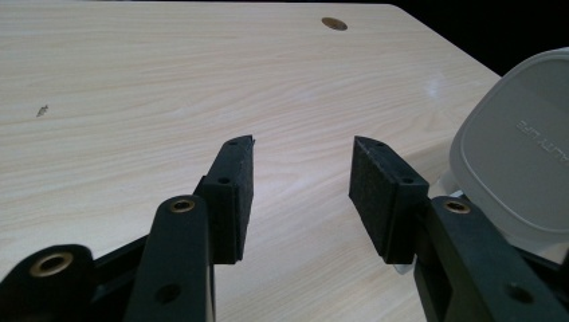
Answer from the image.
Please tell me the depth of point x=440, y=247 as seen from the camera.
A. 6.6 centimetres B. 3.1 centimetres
A
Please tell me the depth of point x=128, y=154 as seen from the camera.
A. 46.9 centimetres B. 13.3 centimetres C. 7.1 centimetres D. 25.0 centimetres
D
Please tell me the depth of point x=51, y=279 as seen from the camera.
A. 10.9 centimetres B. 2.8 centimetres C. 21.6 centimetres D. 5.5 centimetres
D
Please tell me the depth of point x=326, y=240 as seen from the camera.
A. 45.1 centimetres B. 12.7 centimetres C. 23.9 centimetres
C
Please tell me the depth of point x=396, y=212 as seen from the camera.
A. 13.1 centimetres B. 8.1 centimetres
B
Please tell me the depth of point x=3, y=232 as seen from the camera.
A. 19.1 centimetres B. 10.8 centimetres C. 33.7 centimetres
A
